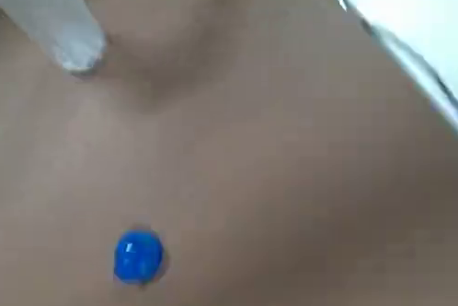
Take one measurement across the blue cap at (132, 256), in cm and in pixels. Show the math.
Actual size: about 6.6 cm
Edges: (114, 256), (166, 256)
Size in pixels = 166 - 114 = 52 px
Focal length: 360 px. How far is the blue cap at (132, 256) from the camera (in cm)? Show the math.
Depth = focal length * actual size / size in pixels = 360 * 6.6 / 52 = 45.7 cm
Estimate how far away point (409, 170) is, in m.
0.43
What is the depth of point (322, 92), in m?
0.47
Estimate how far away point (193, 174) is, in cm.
48.1
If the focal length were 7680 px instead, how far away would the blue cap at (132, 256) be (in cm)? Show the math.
Depth = focal length * actual size / size in pixels = 7680 * 6.6 / 52 = 974.8 cm
